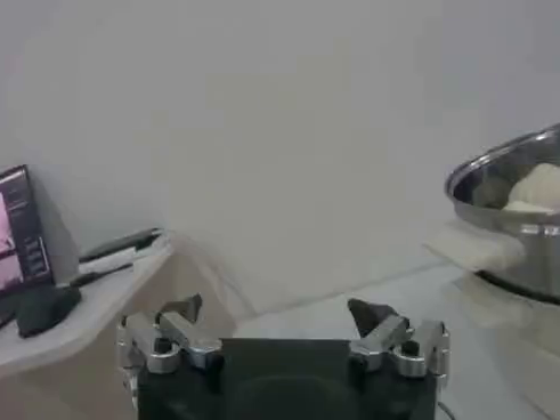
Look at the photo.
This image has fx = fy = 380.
Which is further into the scene, the spot at column 250, row 53 or the spot at column 86, row 223? Return JSON. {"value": "spot at column 86, row 223"}
please estimate depth for the spot at column 74, row 140
In inches, please. Return JSON. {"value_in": 28.8}
Determine whether the spot at column 214, row 90 is positioned at a distance of less than 13 inches from the camera. Return JSON. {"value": false}
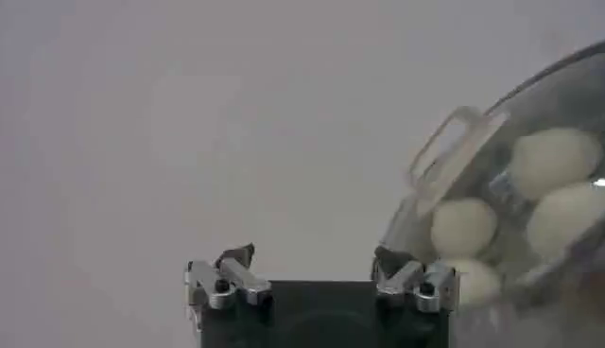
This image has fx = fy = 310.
please estimate depth for the spot at column 72, row 82
In inches, please. Return JSON. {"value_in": 21.2}
Determine whether the spot at column 158, row 186 is positioned at a distance of less than 40 inches from the camera. Return JSON. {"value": true}
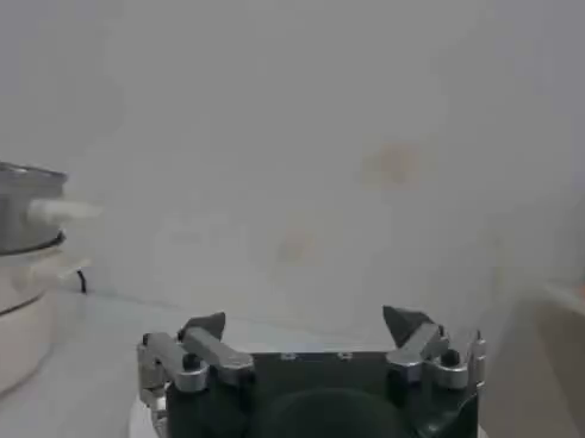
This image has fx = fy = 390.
please estimate depth for the spot at column 174, row 226
In inches, please. Return JSON. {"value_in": 26.8}
Determine whether the spot at column 546, row 32 is positioned at a distance of less than 57 inches from the camera. Return JSON. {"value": true}
